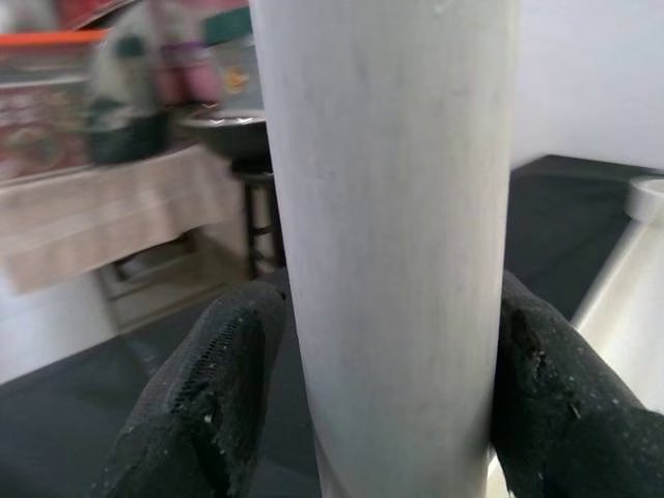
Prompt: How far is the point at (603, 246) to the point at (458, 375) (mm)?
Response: 424 mm

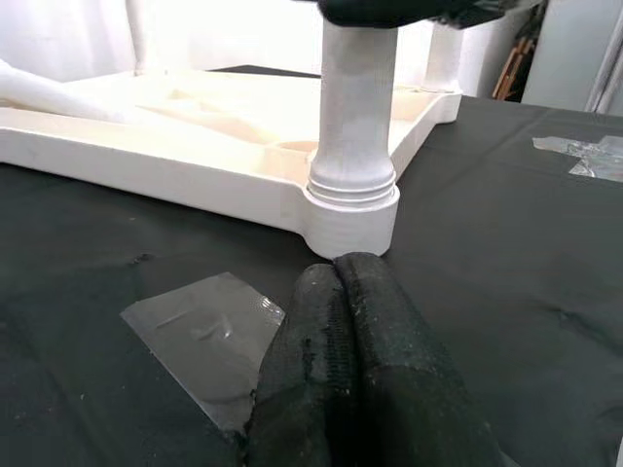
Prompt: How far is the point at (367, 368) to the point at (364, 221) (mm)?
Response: 156 mm

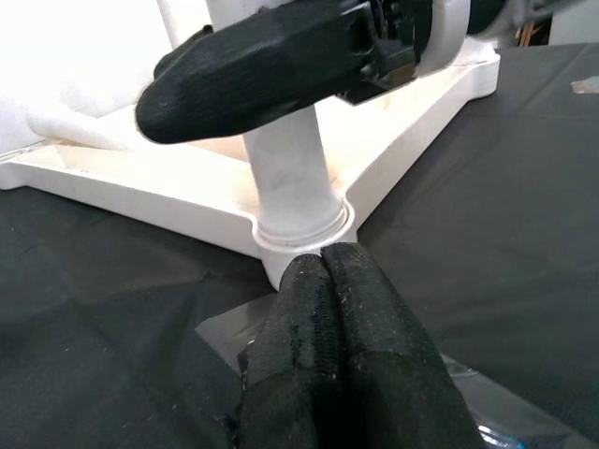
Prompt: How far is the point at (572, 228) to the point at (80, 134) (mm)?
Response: 483 mm

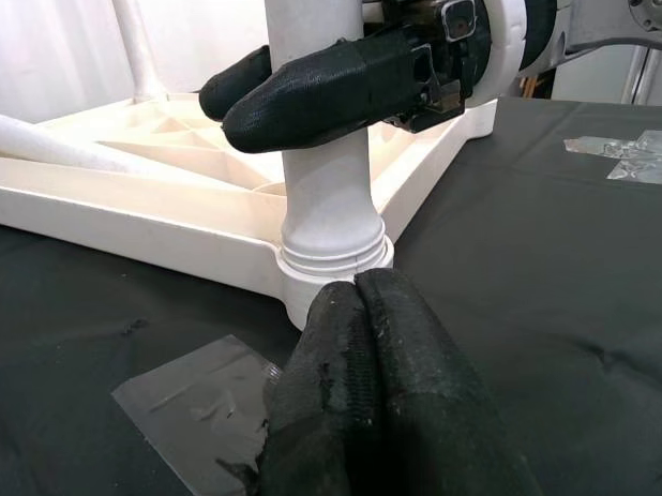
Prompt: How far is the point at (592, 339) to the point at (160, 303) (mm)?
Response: 216 mm

